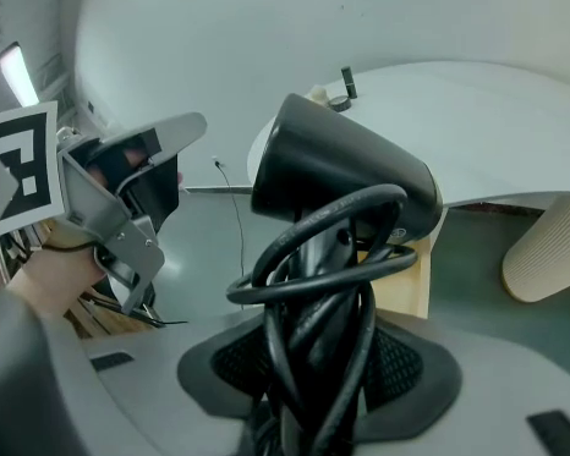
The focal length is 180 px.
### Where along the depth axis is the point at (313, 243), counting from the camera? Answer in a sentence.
In this image, the depth of the point at (313, 243) is roughly 91 mm.

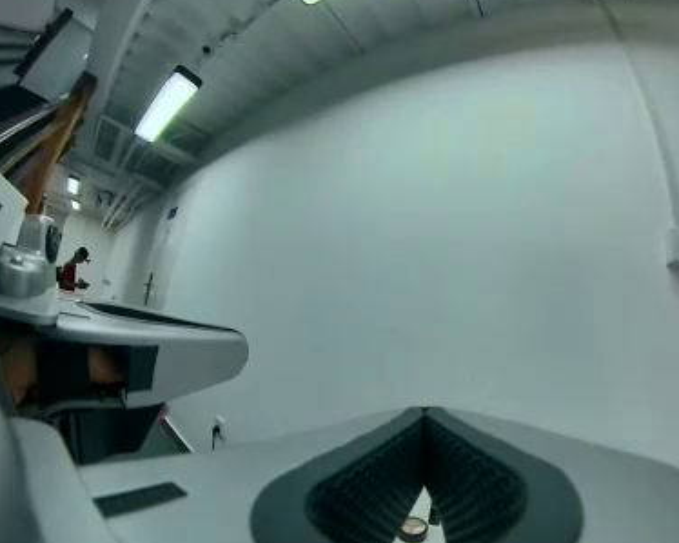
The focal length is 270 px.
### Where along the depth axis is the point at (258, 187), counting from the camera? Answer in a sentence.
In this image, the depth of the point at (258, 187) is roughly 1666 mm.

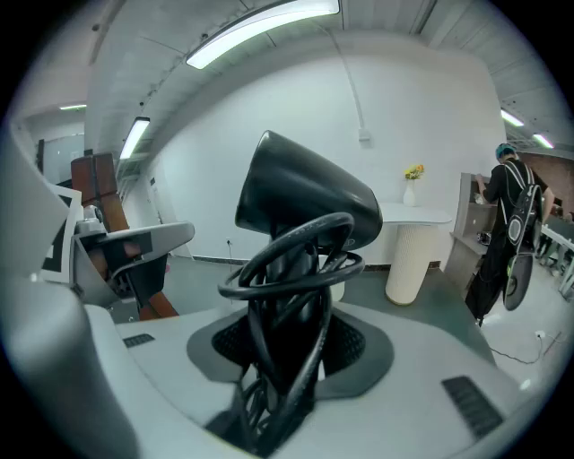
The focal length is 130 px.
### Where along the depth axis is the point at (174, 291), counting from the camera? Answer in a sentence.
In this image, the depth of the point at (174, 291) is roughly 1602 mm.

